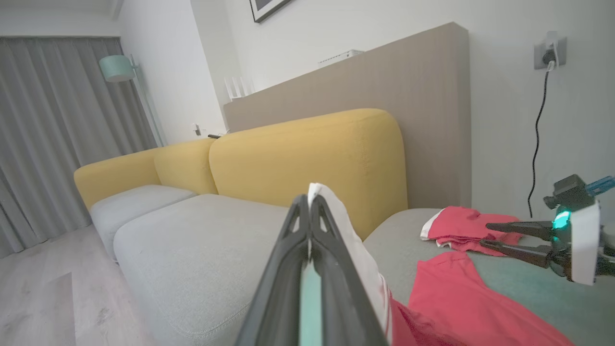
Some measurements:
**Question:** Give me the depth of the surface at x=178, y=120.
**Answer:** 230.6 centimetres.

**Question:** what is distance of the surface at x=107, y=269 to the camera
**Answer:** 146.2 centimetres.

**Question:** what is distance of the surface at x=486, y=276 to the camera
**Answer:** 38.2 centimetres.

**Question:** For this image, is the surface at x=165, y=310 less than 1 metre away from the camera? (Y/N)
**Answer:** Y.

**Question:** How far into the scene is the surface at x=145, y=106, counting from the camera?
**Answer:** 284.1 centimetres.

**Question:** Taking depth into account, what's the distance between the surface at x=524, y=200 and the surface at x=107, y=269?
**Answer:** 230.2 centimetres.

